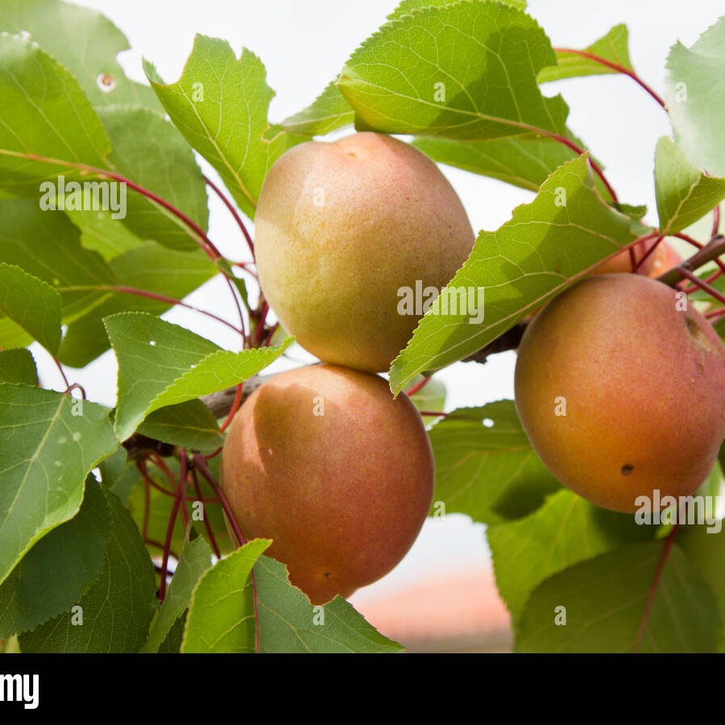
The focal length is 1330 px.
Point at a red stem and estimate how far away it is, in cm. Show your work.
Pixel: (654, 588)
Opposite edges: (635, 652), (674, 525)
Apparent span = sqrt((674 - 635)**2 + (652 - 525)**2) = 133 px
True span ~ 3.4 cm
Depth = focal length * true span / apparent span = 1330 * 3.4 / 133 = 34.0 cm
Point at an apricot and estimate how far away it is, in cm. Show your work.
Pixel: (623, 391)
Opposite edges: (583, 279), (663, 494)
Apparent span = sqrt((663 - 583)**2 + (494 - 279)**2) = 229 px
True span ~ 4.7 cm
Depth = focal length * true span / apparent span = 1330 * 4.7 / 229 = 27.3 cm
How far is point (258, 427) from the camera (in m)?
0.278
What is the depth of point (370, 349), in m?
0.283
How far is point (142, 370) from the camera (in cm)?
25.5
